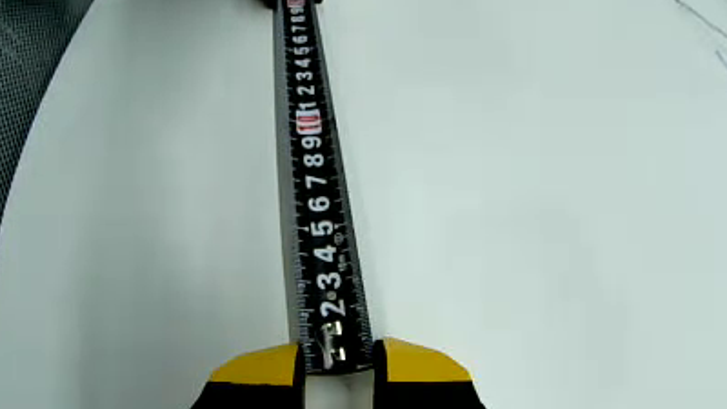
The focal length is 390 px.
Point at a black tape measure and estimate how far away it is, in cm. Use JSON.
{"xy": [333, 335], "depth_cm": 11.6}
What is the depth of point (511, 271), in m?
0.131
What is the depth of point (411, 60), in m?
0.189
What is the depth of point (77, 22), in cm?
27.0
